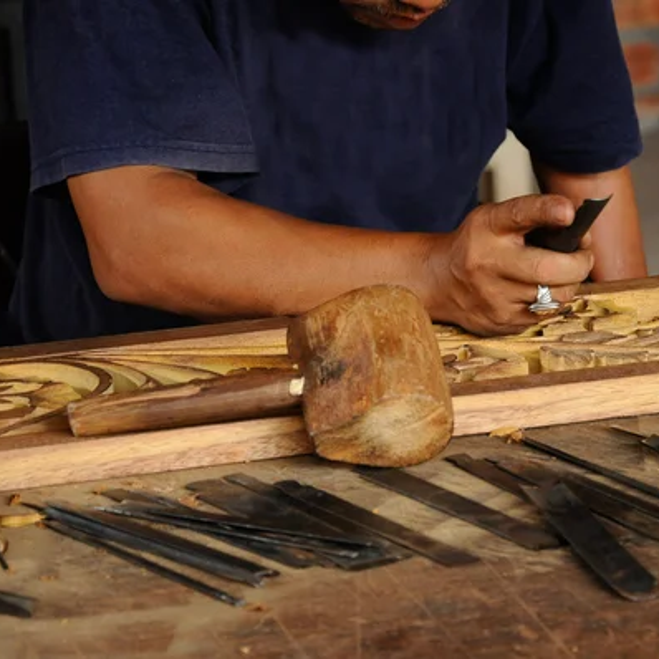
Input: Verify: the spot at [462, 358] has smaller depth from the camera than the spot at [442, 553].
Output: no
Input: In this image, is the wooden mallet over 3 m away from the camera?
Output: no
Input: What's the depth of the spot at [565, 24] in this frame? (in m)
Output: Close to 2.09 m.
